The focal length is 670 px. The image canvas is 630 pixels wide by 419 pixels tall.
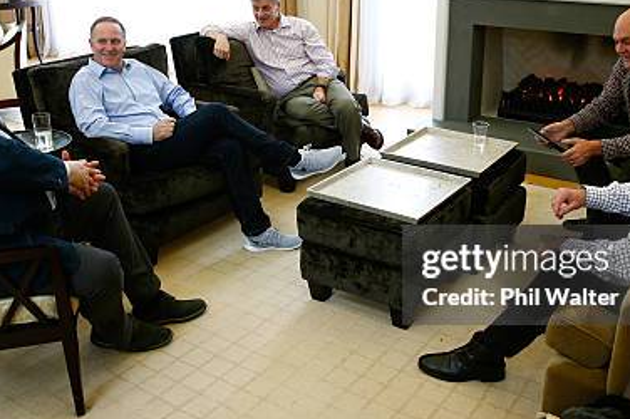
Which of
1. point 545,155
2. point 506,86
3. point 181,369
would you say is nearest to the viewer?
point 181,369

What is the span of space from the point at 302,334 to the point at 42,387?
872 millimetres

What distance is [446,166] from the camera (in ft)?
9.18

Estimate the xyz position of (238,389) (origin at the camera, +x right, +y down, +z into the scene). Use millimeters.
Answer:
(-241, 566, 2170)

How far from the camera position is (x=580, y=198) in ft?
6.96

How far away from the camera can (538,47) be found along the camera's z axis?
4.25 metres

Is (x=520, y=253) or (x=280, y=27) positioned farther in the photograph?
(x=280, y=27)

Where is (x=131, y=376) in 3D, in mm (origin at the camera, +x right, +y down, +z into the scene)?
(-601, 543, 2244)

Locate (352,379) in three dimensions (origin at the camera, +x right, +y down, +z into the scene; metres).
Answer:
(0.12, 0.54, 2.21)

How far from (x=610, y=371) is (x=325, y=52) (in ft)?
8.76

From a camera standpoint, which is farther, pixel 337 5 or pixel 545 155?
pixel 337 5

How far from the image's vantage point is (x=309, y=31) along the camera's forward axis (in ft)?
12.7

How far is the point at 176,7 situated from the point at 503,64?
3046 millimetres

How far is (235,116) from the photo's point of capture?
3012 millimetres

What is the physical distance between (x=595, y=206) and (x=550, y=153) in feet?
5.40

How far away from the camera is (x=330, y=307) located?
2.61 metres

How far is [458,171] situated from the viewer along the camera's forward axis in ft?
9.07

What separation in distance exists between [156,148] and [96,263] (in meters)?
0.98

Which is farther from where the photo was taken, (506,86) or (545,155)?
(506,86)

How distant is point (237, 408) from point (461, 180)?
4.06 feet

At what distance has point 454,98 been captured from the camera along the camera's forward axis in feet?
13.9

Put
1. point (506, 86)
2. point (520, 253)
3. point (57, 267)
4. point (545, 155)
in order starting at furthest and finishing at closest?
1. point (506, 86)
2. point (545, 155)
3. point (520, 253)
4. point (57, 267)

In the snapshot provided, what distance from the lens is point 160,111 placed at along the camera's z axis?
314cm
